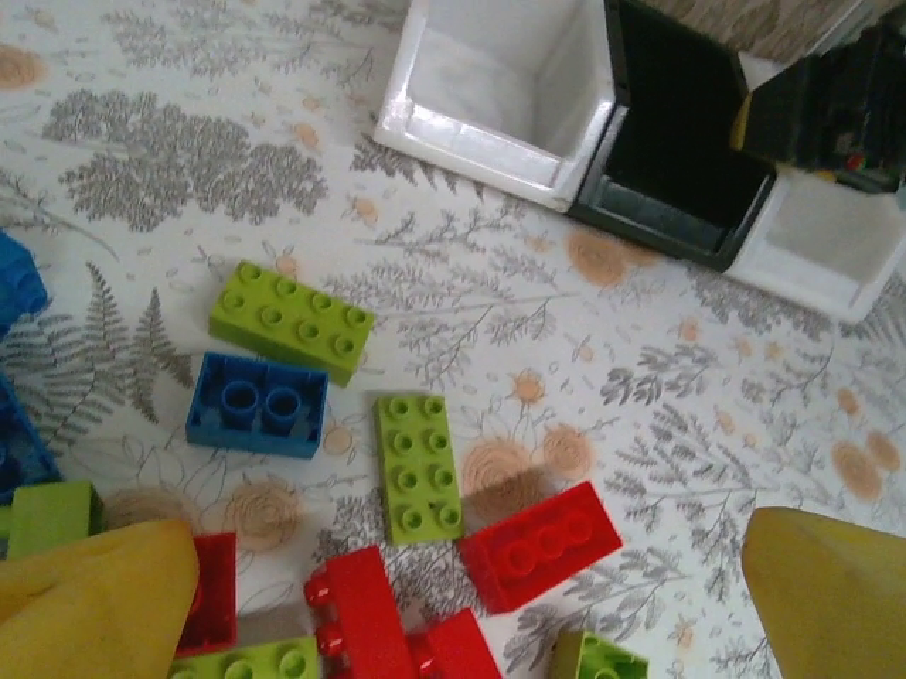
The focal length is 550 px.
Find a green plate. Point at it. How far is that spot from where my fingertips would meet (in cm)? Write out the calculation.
Where the fingertips would meet: pixel (468, 542), depth ≈ 9.4 cm
Green plate: pixel (418, 466), depth ≈ 23.5 cm
Forward = object depth − fingertip depth = 23.5 − 9.4 = 14.1 cm
Right of the fingertips ≈ -1.9 cm
Down from the fingertips ≈ 1.9 cm
Straight-line distance = √(forward² + right² + down²) = √(14.1² + (-1.9)² + 1.9²) = 14.4 cm
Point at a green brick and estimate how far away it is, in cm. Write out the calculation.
Pixel: (290, 321)
Opposite edges: (219, 294), (362, 352)
Apparent size = √((362 − 219)² + (352 − 294)²) = 154 px
Physical size ≈ 6.3 cm
Distance from the camera = focal length × physical size / apparent size = 550 × 6.3 / 154 = 22.5 cm
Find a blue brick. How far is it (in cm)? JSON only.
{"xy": [259, 403], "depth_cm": 22.0}
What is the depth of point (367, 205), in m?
0.307
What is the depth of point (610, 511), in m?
0.272
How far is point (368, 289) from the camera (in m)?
0.281
